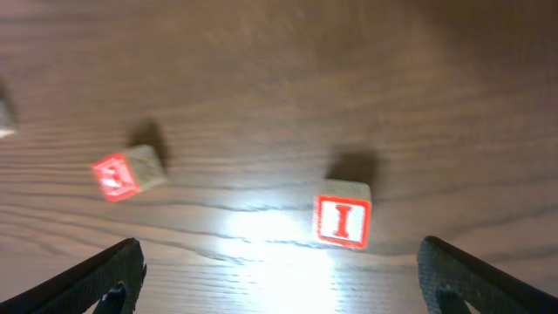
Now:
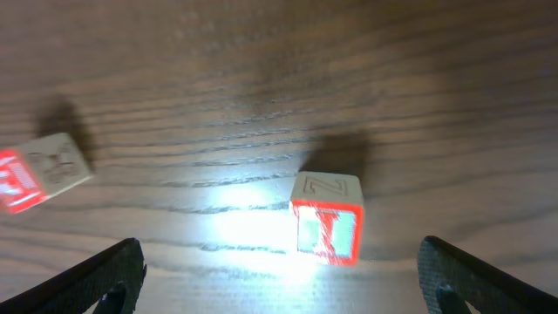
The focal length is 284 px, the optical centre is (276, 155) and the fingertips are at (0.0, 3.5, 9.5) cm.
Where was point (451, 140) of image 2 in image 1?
[442, 159]
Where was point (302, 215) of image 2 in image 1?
[325, 207]
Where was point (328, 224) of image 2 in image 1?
[344, 215]
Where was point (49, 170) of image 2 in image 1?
[140, 171]
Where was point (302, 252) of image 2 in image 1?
[324, 237]
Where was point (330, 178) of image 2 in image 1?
[346, 185]
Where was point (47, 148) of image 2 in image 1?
[139, 155]
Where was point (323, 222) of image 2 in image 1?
[340, 214]
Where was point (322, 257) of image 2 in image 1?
[339, 241]
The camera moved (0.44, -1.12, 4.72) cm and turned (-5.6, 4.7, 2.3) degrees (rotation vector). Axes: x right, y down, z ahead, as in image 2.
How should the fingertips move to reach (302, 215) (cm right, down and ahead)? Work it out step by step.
In image 1: (325, 207)
Lens distortion: small
Without the rotation = (325, 207) rotated by (5.6, -4.7, -2.3) degrees = (302, 177)
Shift in y = 177 - 215 = -38 px
Pixels from centre = 177 - 155 = 22 px
Depth = (focal length × move down - pixels from centre × move ahead) / shift = (284 × (-1.12) - 22 × 4.72) / (-38) = (-318.08 - 103.84) / (-38) = -421.92 / (-38) = 11.1 cm
Right of the camera = (x - centre x) × depth / focal length = (302 - 276) × 11.1 / 284 = 1.0 cm
Down from the camera = (y - centre y) × depth / focal length = (215 - 155) × 11.1 / 284 = 2.3 cm
From the fingertips = (right, down, depth) - fingertips = (1.0, 2.3, 11.1) - (0.0, 3.5, 9.5) = (1.0, -1.2, 1.6) cm
Is that point where the fingertips would close? no
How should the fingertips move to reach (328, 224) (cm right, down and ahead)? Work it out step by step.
In image 1: (344, 215)
Lens distortion: small
Without the rotation = (344, 215) rotated by (5.6, -4.7, -2.3) degrees = (321, 184)
Shift in y = 184 - 224 = -40 px
Pixels from centre = 184 - 155 = 29 px
Depth = (focal length × move down - pixels from centre × move ahead) / shift = (284 × (-1.12) - 29 × 4.72) / (-40) = (-318.08 - 136.88) / (-40) = -454.96 / (-40) = 11.4 cm
Right of the camera = (x - centre x) × depth / focal length = (328 - 276) × 11.4 / 284 = 2.1 cm
Down from the camera = (y - centre y) × depth / focal length = (224 - 155) × 11.4 / 284 = 2.8 cm
From the fingertips = (right, down, depth) - fingertips = (2.1, 2.8, 11.4) - (0.0, 3.5, 9.5) = (2.1, -0.7, 1.9) cm
Is that point where the fingertips would close? no
